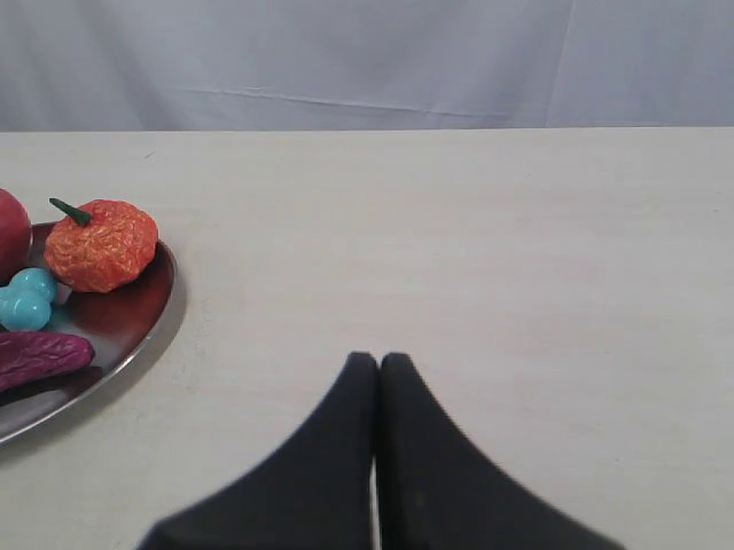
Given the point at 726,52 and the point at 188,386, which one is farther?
the point at 726,52

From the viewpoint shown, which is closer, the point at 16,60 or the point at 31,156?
the point at 31,156

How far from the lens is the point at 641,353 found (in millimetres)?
351

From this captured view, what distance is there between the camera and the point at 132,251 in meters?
0.422

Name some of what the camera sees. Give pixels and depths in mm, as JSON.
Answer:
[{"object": "plate", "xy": [139, 337], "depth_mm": 385}, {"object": "bone", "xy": [25, 300], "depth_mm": 400}]

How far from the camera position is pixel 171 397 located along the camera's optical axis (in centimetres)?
35.1

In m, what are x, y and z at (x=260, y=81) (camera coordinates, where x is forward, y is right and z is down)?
(0.977, -0.181, -0.293)

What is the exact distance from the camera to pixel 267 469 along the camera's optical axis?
7.2 cm

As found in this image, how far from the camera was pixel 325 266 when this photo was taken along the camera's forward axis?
45.1 cm

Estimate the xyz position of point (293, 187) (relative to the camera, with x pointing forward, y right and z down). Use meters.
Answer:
(0.568, -0.074, -0.065)

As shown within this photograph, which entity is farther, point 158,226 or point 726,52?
point 726,52

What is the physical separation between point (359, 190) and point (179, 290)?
0.198 m

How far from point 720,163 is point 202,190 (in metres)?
0.503

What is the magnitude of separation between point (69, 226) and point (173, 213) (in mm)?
126

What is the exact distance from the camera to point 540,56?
0.886m

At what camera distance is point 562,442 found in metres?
0.303

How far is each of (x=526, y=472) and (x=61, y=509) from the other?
24.0 cm

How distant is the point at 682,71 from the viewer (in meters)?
0.859
